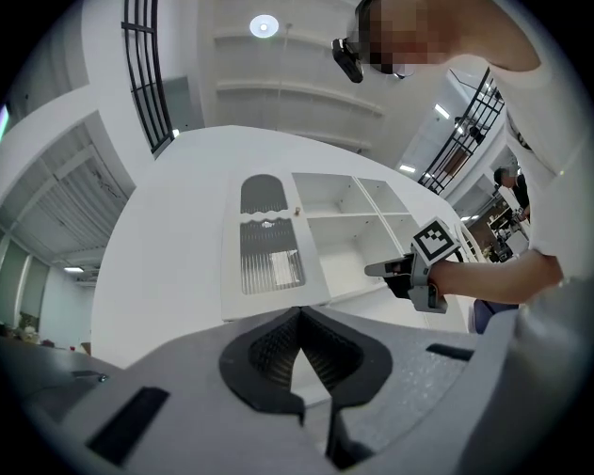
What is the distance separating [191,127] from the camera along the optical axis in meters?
3.340

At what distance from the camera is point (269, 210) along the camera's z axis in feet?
1.746

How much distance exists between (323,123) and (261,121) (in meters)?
2.100

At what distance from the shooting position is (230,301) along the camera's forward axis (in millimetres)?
345

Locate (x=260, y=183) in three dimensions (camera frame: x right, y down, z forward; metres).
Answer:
(-0.166, -0.244, 0.611)

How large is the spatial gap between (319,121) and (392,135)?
9.629ft

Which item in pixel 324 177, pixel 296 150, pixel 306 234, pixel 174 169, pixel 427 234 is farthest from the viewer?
pixel 296 150

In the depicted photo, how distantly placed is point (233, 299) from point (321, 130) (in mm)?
5702

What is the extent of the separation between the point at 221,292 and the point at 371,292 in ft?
2.277

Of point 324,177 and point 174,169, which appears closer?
point 324,177

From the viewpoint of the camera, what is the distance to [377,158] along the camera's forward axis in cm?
518.5

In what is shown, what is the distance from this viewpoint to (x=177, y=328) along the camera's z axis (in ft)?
1.450

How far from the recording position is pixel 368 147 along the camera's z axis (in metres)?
4.950

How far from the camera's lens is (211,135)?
4.865 feet

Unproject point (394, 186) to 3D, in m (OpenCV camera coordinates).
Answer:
(1.113, -0.580, 1.383)

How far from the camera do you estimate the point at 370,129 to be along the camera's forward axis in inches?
170.75

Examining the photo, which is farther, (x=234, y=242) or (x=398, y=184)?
(x=398, y=184)

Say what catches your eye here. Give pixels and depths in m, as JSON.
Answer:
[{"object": "door", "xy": [266, 253], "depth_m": 0.439}]
